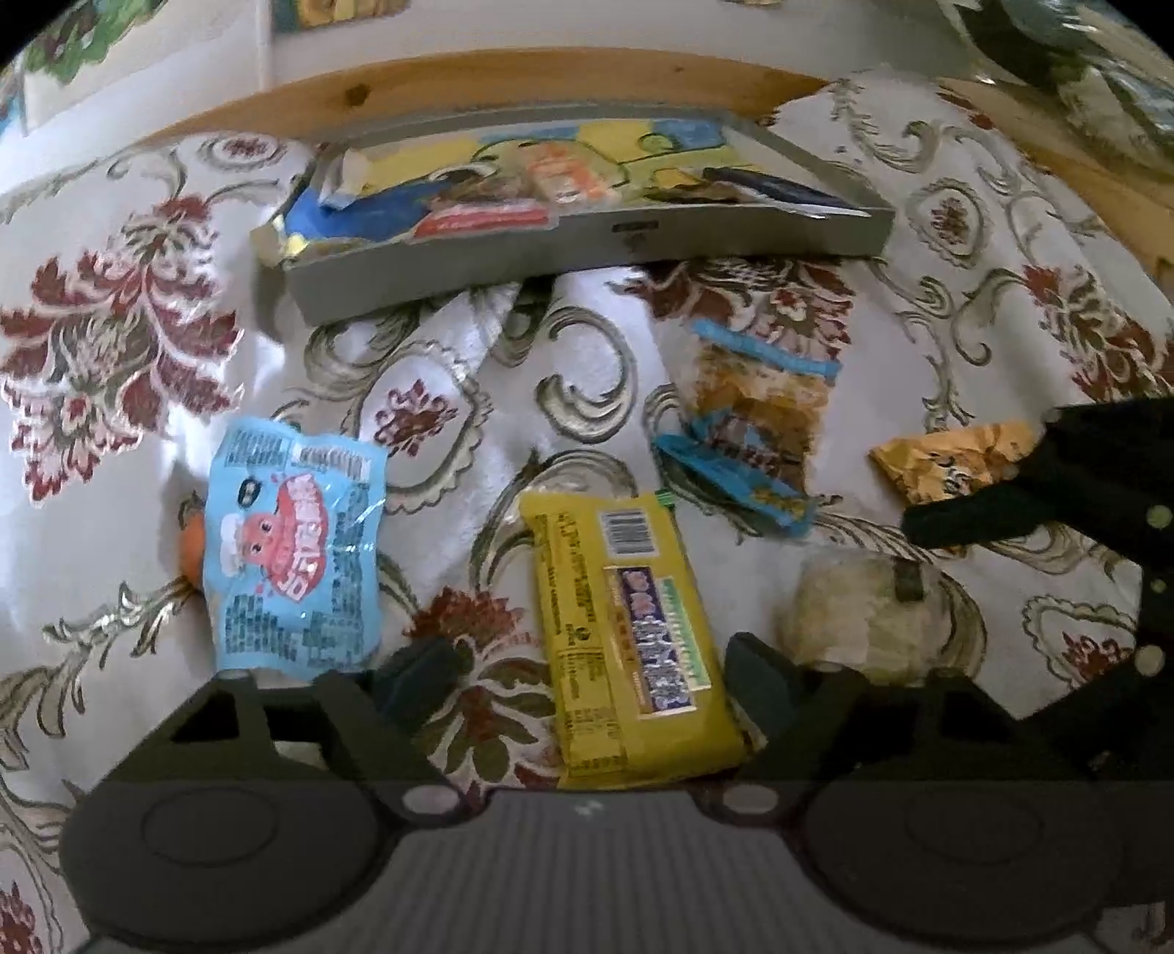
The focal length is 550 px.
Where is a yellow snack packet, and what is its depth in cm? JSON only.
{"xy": [629, 647], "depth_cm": 15.7}
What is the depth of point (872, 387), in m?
0.241
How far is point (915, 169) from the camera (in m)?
0.293
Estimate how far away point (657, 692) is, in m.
0.147
